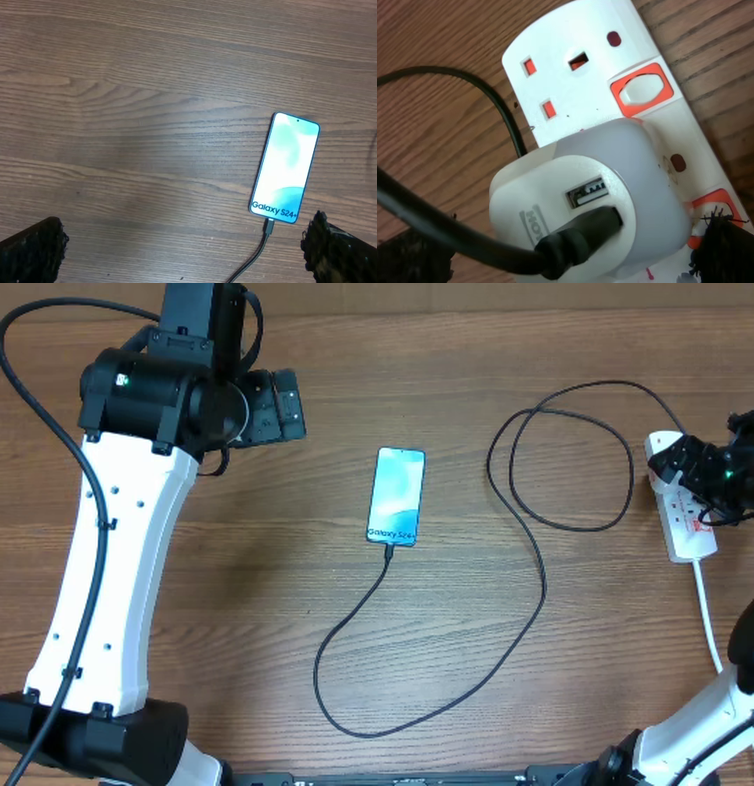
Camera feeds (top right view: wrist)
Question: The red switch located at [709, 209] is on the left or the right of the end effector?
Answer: Right.

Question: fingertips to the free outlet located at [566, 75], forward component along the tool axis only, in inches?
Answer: Approx. 1.8 in.

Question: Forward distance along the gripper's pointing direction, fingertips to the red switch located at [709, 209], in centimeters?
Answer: Approx. 0.8 cm.

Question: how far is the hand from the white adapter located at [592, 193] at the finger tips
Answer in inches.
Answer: Approx. 0.9 in.

